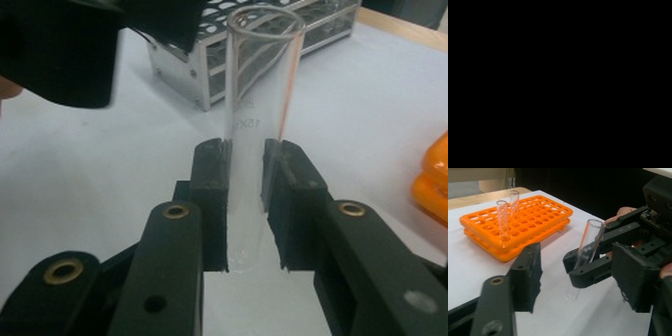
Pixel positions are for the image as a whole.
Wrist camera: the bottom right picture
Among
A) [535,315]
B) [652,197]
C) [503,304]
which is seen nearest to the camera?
[503,304]

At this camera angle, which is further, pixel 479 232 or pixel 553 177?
pixel 553 177

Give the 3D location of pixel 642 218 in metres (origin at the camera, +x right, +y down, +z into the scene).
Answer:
(0.087, -0.035, 0.157)

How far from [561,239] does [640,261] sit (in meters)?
0.313

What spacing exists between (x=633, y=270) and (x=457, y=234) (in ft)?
1.160

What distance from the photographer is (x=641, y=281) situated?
0.074 metres

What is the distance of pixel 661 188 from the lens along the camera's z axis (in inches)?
4.94

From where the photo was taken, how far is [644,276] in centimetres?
7.3

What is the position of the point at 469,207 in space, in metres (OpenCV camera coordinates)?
(-0.245, -0.121, 0.413)

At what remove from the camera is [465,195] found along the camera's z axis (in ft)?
6.256

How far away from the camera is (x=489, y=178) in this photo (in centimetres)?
160.6

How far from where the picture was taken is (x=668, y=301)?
0.202 feet

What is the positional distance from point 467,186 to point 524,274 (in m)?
2.603

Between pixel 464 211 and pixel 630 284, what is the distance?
437mm

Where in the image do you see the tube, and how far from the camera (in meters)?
(589, 246), 0.130 meters

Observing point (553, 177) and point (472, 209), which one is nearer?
point (472, 209)

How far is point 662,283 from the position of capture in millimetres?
70

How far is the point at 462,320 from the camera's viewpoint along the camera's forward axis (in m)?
0.062
